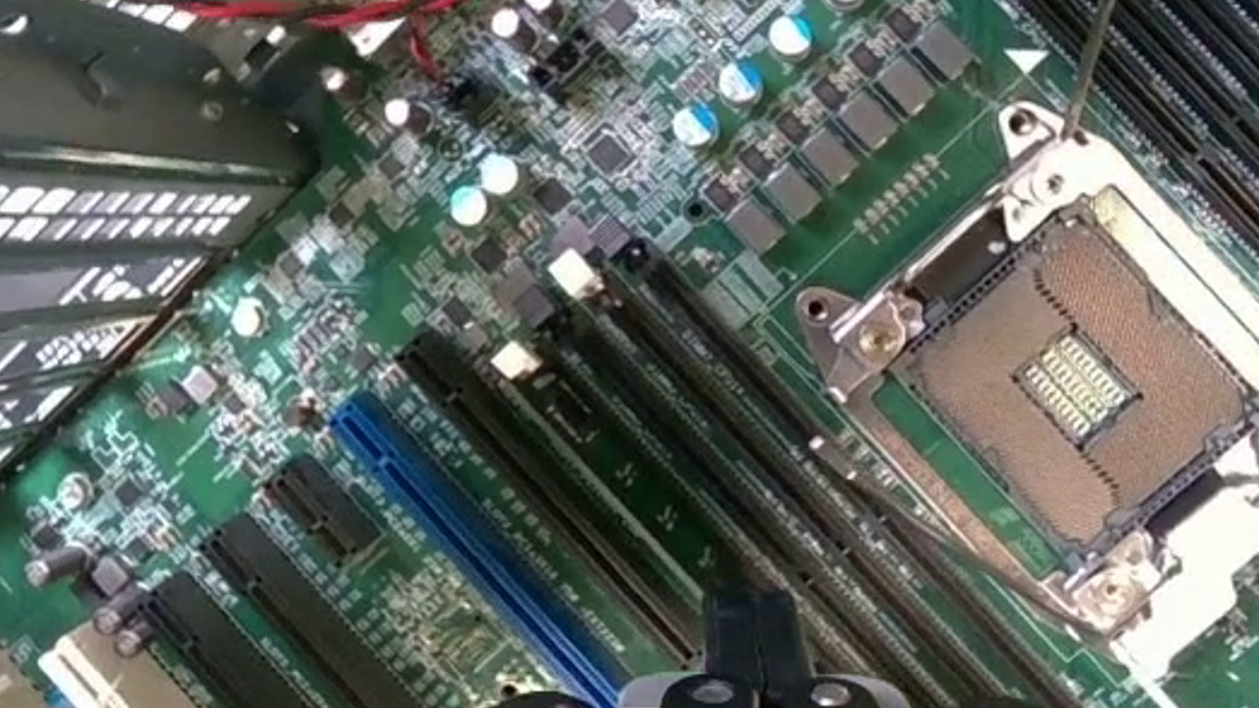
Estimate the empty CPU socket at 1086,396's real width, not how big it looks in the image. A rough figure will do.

Roughly 6 centimetres

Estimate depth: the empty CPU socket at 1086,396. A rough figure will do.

Roughly 20 centimetres

